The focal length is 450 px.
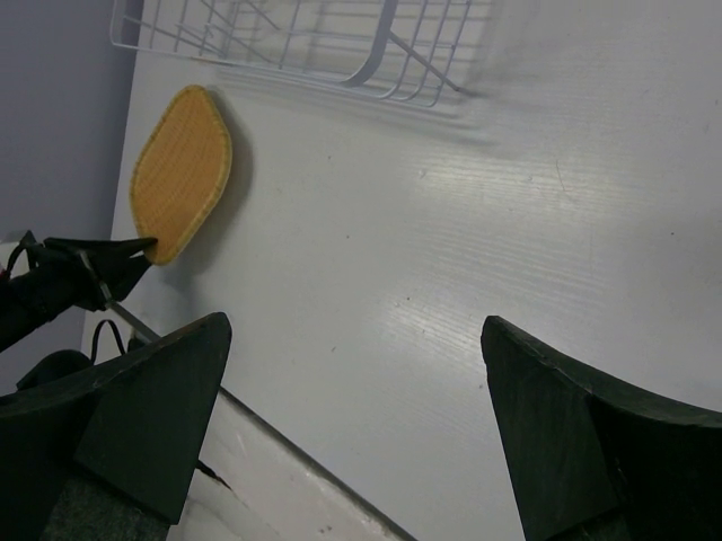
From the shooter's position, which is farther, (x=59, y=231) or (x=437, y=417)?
(x=59, y=231)

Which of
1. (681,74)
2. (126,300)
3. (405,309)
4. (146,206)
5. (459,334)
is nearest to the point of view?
(681,74)

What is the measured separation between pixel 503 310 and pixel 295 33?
1.133 ft

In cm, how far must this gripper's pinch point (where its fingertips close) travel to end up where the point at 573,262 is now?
18.5

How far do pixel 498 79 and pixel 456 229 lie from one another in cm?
11.0

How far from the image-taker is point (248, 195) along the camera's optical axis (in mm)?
497

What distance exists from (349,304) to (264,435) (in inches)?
7.21

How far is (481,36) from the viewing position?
0.321 meters

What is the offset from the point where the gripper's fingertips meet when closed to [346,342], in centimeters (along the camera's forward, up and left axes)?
(24.7, -4.7, 1.5)

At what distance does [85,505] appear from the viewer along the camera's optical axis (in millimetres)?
77

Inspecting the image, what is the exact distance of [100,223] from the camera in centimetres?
76.8

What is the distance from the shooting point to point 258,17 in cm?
49.6

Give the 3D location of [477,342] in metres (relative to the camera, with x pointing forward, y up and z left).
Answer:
(0.316, -0.053, -0.077)

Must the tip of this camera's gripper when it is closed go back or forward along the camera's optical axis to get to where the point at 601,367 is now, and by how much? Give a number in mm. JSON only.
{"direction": "forward", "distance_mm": 115}

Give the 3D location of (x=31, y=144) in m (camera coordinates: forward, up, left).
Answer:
(0.677, 0.191, 0.524)

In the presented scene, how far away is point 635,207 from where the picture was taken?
0.838ft

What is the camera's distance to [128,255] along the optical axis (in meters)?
0.528

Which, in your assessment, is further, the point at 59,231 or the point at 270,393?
the point at 59,231

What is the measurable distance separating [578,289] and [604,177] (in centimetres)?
7.0

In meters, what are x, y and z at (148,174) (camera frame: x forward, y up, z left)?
(0.621, 0.133, 0.313)

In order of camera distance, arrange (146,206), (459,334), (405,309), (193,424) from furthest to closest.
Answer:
(146,206) → (405,309) → (459,334) → (193,424)

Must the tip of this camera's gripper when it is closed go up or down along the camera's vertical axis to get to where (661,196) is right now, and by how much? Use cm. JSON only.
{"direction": "up", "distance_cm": 5.9}

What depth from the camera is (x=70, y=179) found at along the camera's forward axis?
2.373ft

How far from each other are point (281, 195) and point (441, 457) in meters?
0.293

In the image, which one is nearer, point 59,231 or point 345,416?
point 345,416

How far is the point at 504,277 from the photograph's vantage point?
305 mm

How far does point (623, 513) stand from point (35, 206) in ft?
2.835
